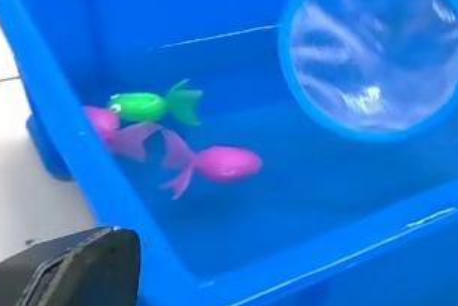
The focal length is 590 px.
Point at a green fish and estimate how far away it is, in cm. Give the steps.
Pixel: (155, 105)
Edge pixels: (111, 97), (196, 102)
Span in pixels = √((196 - 111)² + (102 - 97)²) = 85 px
Real span ≈ 3.5 cm
Depth = focal length · real span / span in pixels = 590 · 3.5 / 85 = 24.3 cm
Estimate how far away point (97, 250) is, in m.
0.079
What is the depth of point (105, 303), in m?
0.080
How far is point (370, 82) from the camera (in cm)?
22.8
